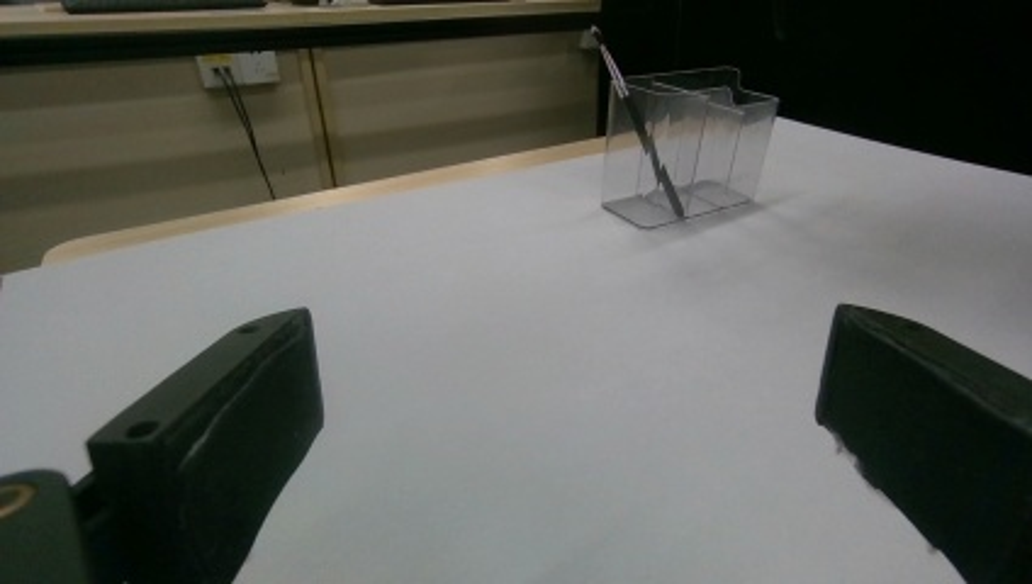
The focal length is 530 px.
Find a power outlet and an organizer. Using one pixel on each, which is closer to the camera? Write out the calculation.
Power outlet: pixel (251, 66), depth ~ 126.8 cm
Organizer: pixel (707, 118), depth ~ 37.4 cm
Compare the depths: 37.4 < 126.8
Closer: organizer
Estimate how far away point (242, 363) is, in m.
0.070
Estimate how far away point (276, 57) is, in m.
1.300
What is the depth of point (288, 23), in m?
0.975
